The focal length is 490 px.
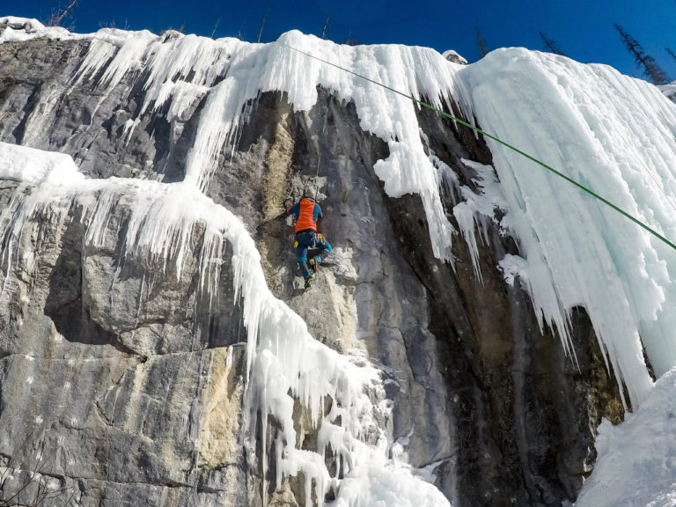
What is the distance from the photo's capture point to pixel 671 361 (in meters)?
5.09

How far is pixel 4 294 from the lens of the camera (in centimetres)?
476

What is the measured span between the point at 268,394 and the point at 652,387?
3752 millimetres

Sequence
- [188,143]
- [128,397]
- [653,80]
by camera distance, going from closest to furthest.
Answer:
1. [128,397]
2. [188,143]
3. [653,80]

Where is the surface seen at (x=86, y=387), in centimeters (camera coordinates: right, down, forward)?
(-231, 124, 454)

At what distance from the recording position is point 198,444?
14.4 ft

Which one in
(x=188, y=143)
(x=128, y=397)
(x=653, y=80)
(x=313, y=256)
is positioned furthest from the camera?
(x=653, y=80)

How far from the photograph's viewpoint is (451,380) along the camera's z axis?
19.1ft

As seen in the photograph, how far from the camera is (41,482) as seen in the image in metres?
4.23

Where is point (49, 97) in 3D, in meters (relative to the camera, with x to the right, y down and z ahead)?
(-4.37, -2.37, 7.48)

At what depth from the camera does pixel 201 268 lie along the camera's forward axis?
16.6 ft

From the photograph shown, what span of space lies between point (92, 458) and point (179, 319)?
4.60ft

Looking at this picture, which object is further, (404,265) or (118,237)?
(404,265)

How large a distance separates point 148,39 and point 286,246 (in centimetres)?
500

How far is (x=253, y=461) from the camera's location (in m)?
4.54

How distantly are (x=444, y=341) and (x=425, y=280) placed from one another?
0.80 metres

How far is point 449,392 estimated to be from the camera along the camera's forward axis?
5746 millimetres

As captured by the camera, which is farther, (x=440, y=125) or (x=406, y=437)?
(x=440, y=125)

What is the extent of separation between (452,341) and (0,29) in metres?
9.17

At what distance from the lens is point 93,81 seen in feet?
25.3

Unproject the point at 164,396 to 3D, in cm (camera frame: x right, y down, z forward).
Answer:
(-160, 131, 453)

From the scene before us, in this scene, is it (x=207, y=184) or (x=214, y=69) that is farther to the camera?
(x=214, y=69)

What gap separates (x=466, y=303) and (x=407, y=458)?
1981mm
